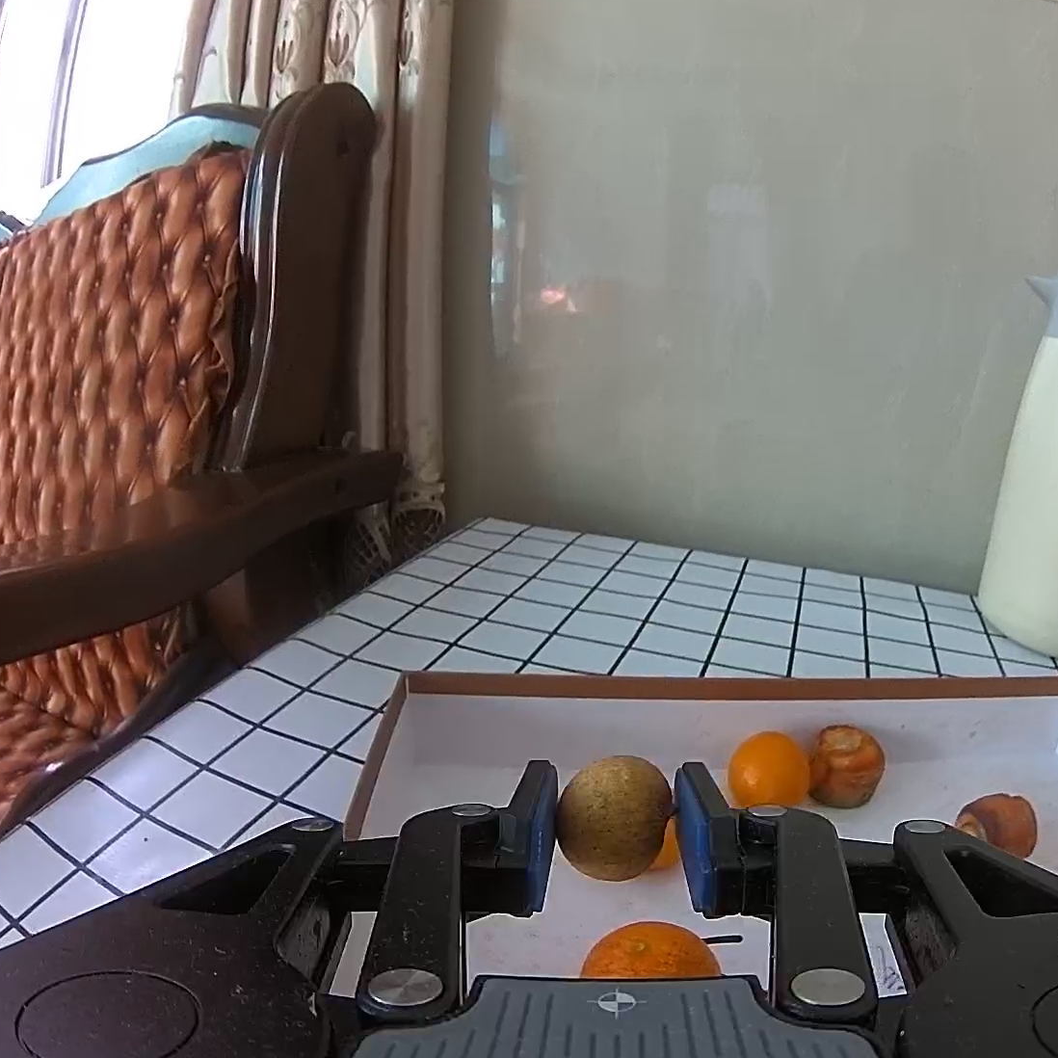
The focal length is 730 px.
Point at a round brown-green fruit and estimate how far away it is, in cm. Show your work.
Pixel: (614, 813)
Opposite edges: (594, 879), (631, 755)
Span in the image = √((631 - 594)² + (879 - 755)²) = 129 px
Actual span ≈ 2.6 cm
Depth = focal length · actual span / span in the image = 730 · 2.6 / 129 = 14.7 cm
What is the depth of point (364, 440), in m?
0.632
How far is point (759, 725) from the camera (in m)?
0.308
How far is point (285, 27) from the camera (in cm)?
48.2
